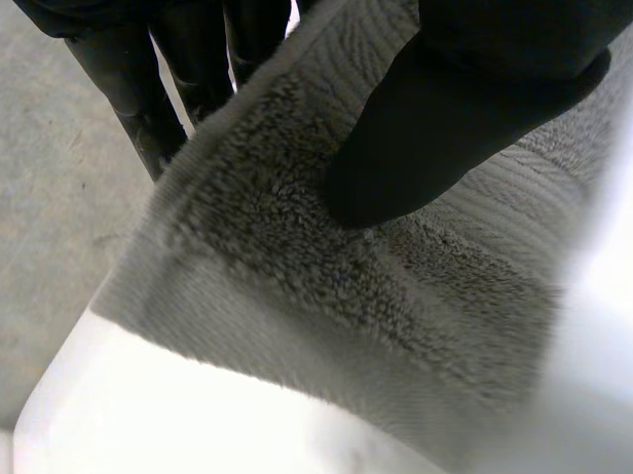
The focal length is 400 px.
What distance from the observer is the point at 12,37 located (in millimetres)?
535

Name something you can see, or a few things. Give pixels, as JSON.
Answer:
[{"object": "towel", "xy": [325, 284]}]

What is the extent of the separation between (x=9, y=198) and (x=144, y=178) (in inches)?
7.19

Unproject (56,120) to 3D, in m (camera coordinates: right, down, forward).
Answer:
(-0.374, -0.168, 0.574)

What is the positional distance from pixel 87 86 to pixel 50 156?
0.117 meters

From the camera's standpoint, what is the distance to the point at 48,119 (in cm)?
56.9

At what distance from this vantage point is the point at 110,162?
2.045 ft

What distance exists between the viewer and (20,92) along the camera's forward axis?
545 mm

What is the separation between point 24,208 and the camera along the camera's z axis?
22.18 inches

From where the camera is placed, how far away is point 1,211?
548mm

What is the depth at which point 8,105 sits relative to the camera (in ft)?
1.772

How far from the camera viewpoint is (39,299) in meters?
0.587

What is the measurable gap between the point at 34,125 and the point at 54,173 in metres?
0.070

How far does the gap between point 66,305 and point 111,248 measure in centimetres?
10.6

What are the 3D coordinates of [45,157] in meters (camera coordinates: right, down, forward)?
(-0.387, -0.114, 0.571)
